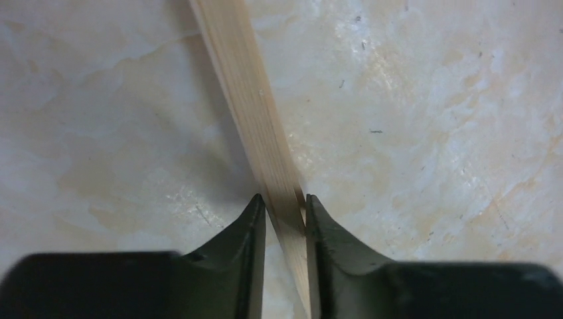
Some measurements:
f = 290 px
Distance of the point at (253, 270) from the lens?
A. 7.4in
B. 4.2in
B. 4.2in

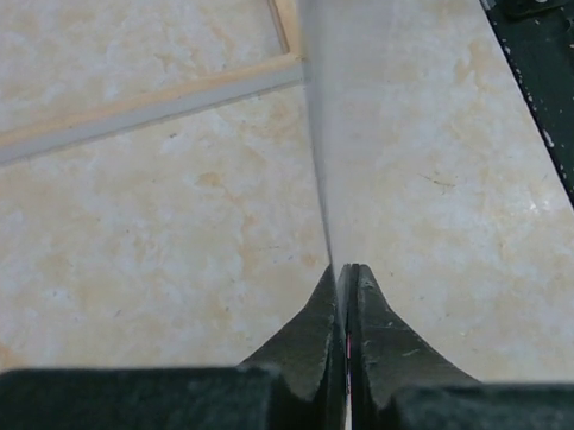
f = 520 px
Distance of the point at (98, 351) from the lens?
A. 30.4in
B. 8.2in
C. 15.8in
C. 15.8in

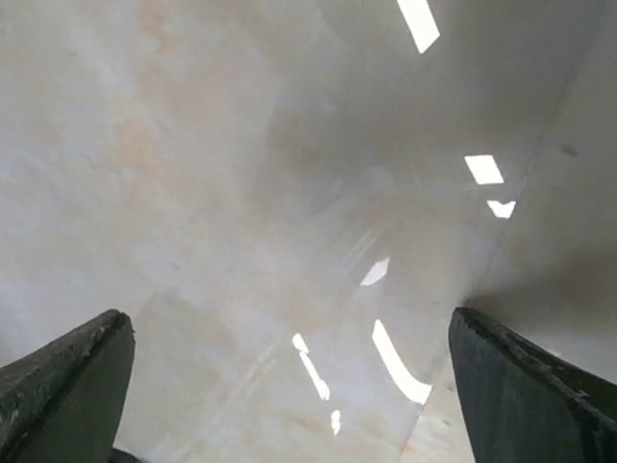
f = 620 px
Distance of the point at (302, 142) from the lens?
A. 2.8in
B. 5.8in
B. 5.8in

